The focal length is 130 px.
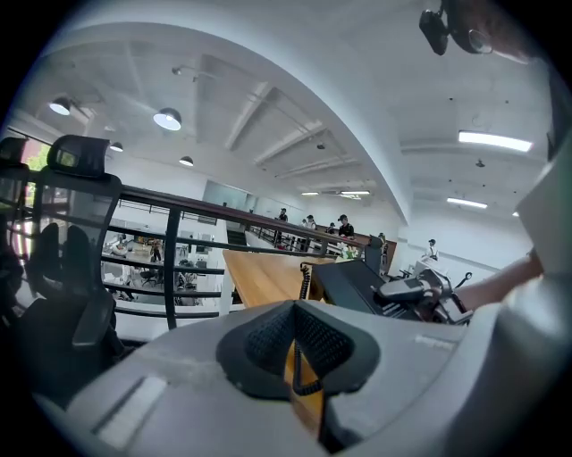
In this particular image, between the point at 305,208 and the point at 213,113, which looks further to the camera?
the point at 305,208

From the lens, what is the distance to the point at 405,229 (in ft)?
13.973

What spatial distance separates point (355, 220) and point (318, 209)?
186.9cm

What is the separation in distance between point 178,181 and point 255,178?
3.428 m

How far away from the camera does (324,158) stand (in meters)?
4.073

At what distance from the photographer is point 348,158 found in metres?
3.409

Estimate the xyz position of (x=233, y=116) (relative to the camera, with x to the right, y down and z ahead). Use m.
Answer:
(-1.567, -3.339, 3.055)

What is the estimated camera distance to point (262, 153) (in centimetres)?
500.0

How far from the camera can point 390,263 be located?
4.504 metres

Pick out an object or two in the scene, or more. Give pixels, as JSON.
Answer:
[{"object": "telephone", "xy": [352, 284]}]

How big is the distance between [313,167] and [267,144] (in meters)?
1.840

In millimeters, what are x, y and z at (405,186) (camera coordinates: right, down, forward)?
(3508, -1340, 3193)

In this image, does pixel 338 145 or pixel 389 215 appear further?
pixel 389 215

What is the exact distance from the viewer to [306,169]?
4855mm

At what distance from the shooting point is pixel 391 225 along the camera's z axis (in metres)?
4.659

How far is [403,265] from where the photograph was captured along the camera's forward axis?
4108 mm

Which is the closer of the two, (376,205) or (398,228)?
(398,228)

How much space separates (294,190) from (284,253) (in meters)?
6.223
